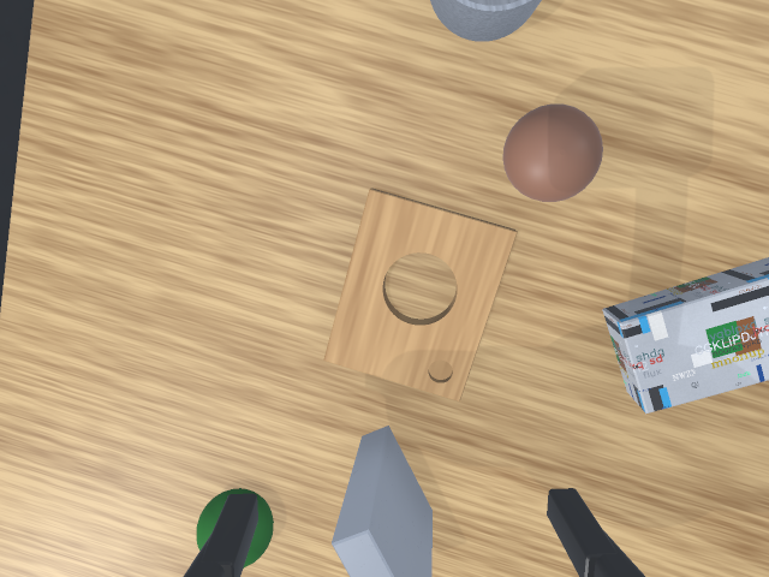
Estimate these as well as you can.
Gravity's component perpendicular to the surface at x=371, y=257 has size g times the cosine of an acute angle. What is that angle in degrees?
0 degrees
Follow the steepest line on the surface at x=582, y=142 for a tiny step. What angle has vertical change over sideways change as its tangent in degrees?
26 degrees
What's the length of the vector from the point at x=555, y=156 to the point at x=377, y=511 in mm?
159 mm
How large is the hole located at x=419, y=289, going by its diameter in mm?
36 mm
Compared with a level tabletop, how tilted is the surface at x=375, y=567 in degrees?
0 degrees
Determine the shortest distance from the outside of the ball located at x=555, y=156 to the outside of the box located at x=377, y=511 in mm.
136 mm
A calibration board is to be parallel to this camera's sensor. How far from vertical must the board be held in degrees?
76 degrees
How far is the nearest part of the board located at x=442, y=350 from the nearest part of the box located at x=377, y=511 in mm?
29 mm
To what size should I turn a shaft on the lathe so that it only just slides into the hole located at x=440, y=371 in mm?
12 mm
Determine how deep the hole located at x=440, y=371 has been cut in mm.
4 mm
